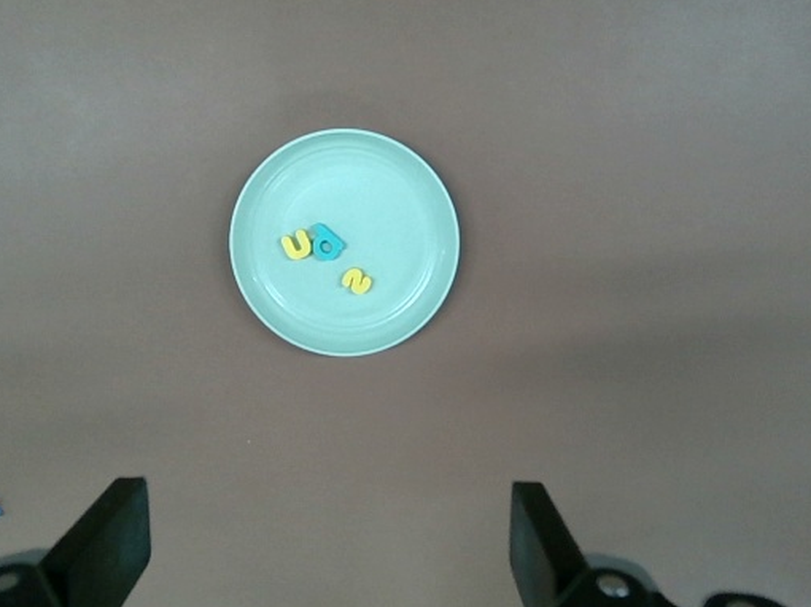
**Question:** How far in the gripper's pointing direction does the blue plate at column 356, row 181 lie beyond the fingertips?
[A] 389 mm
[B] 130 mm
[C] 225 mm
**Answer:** [A]

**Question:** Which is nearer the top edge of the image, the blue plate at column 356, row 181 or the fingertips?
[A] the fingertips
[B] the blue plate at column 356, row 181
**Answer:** [B]

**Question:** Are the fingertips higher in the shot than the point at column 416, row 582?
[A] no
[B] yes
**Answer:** [B]

